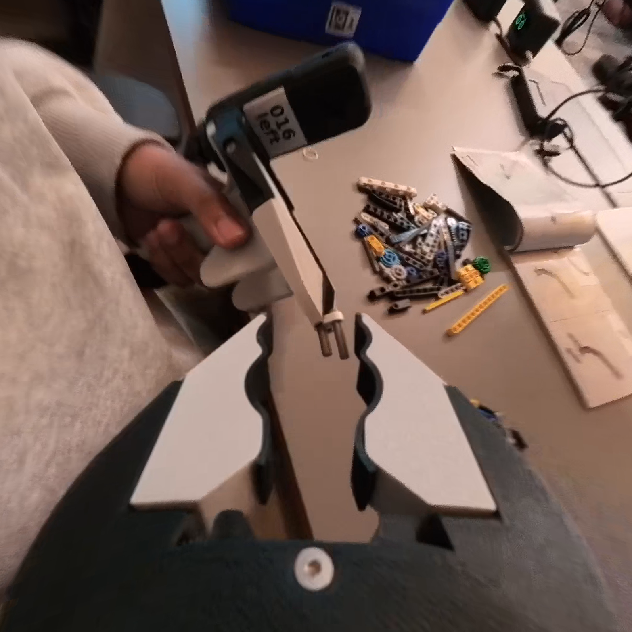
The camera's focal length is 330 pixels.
How much more distant from the viewpoint is the spot at pixel column 558, row 214 than the spot at pixel column 49, row 242, in centimetres? No need to be exact. Tell me briefly.
=> Close to 23 centimeters.
Which object lies further away from the lens, the spot at pixel column 605, row 177 or the spot at pixel column 481, row 264? Answer in a sentence.
=> The spot at pixel column 605, row 177 sits farther back.
Under 40 centimeters from the camera, the spot at pixel column 310, row 64? Reply YES or NO.
=> YES
If I'm looking through this camera, how far away is the spot at pixel column 369, row 266, in centimetres? No need to be exact. Tell me briefly.
=> Around 33 centimeters.
distance camera the spot at pixel column 107, row 91
Report lengths in centimetres. No need to be exact. Answer in a sentence.
=> I'd estimate 35 centimeters.
How far are the spot at pixel column 107, row 91 and the spot at pixel column 369, row 266 from each other, in centimetres? No need to be exact. Tell me briefly.
=> Straight line: 32 centimeters.
